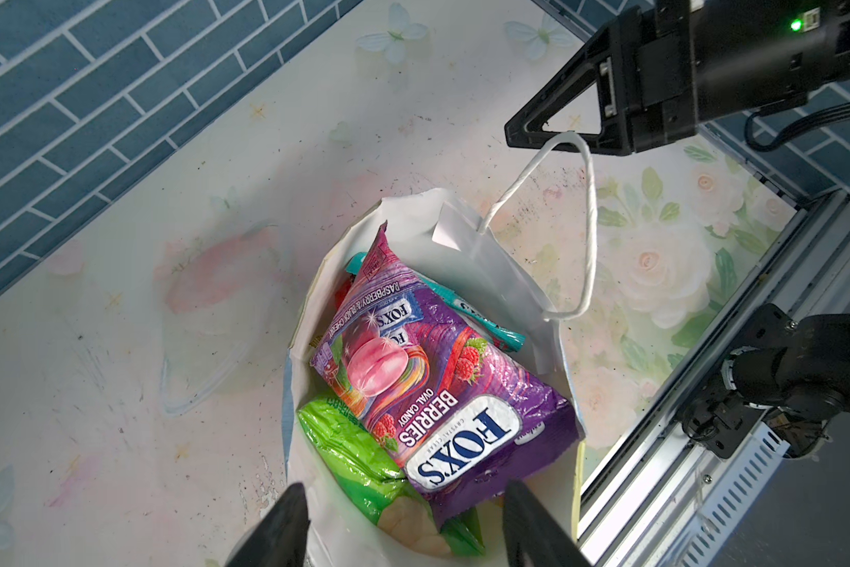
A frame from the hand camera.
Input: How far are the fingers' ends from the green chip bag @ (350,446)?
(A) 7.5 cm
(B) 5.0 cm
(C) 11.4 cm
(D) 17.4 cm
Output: (D) 17.4 cm
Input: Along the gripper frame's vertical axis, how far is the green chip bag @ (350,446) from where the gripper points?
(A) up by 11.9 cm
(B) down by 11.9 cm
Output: (B) down by 11.9 cm
